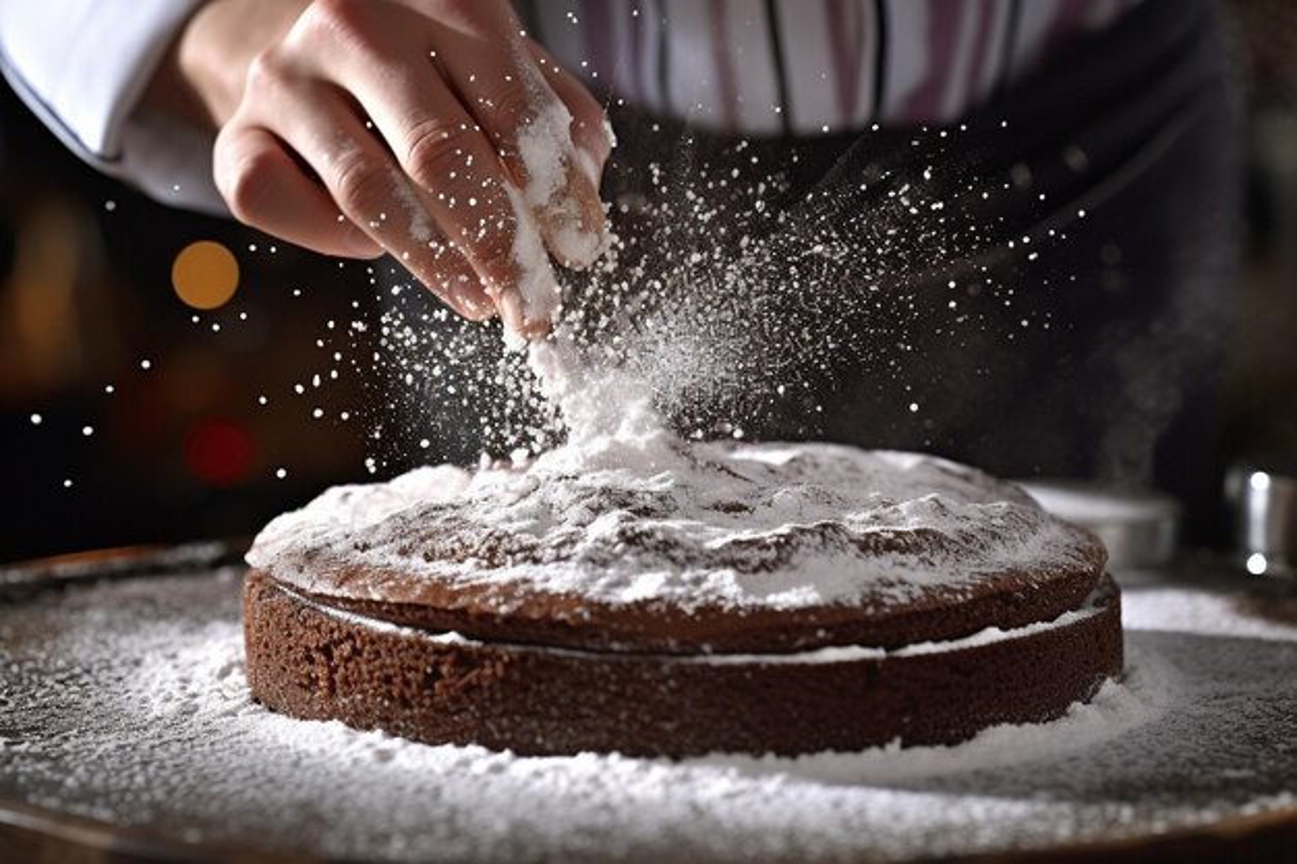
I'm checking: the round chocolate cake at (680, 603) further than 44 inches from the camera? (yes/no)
No.
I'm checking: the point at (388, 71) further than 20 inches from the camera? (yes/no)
Yes.
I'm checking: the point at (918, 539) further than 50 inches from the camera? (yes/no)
No.
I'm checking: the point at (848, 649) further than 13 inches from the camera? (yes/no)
Yes.
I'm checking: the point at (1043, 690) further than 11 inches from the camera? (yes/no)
Yes.
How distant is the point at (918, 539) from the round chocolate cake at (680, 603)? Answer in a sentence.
A string stretched from the round chocolate cake at (680, 603) to the point at (918, 539) would measure 3.0 inches.
